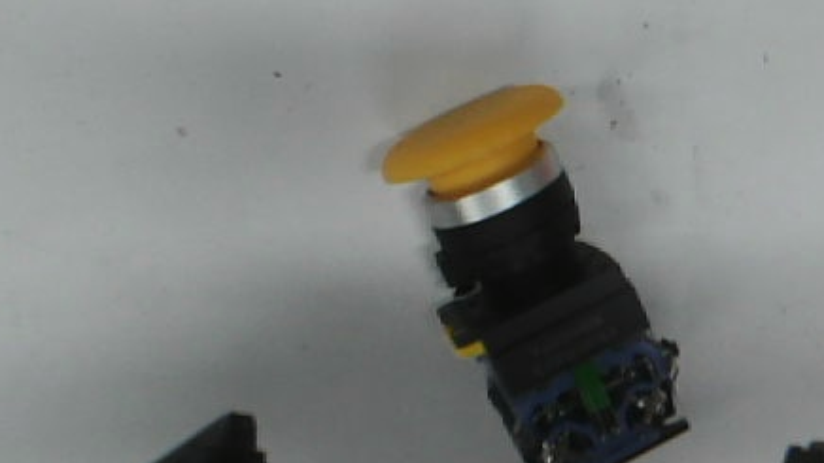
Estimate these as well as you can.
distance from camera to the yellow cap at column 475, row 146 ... 17.5 cm
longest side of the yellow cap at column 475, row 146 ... 3.5 cm
